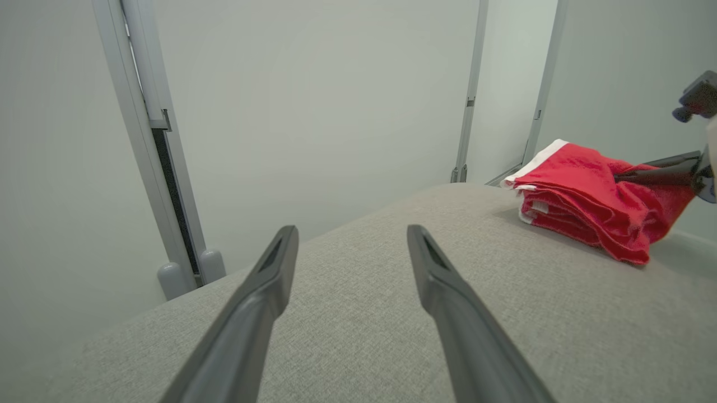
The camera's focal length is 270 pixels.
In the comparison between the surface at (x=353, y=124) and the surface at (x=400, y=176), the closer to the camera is the surface at (x=353, y=124).
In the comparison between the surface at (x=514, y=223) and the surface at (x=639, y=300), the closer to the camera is the surface at (x=639, y=300).
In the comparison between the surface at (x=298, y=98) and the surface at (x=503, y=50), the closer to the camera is the surface at (x=298, y=98).
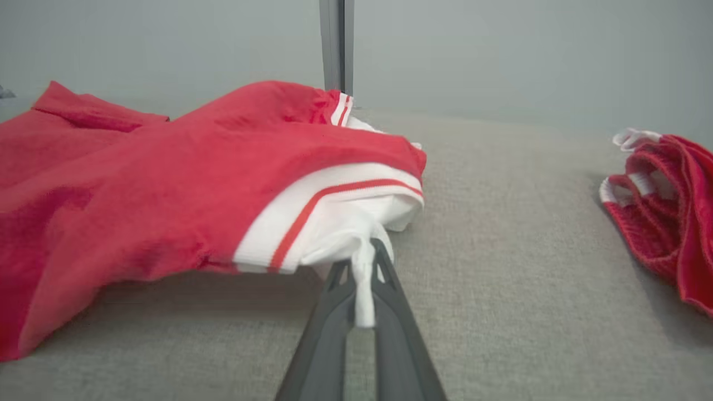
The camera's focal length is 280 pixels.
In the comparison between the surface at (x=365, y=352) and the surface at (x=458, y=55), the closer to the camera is the surface at (x=365, y=352).
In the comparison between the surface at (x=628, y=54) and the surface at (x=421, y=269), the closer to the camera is the surface at (x=421, y=269).
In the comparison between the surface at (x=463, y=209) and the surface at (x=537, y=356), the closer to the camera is the surface at (x=537, y=356).
